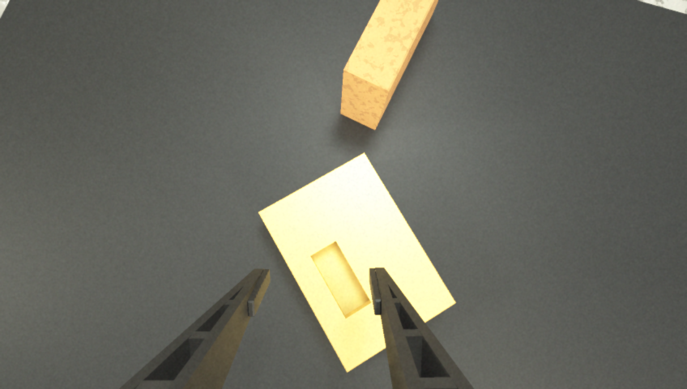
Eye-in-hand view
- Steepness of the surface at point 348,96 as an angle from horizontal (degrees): 90
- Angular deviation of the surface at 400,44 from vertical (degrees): 90
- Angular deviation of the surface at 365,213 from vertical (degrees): 90
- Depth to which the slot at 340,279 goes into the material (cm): 1
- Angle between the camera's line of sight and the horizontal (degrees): 80
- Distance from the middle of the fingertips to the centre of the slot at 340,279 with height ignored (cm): 1
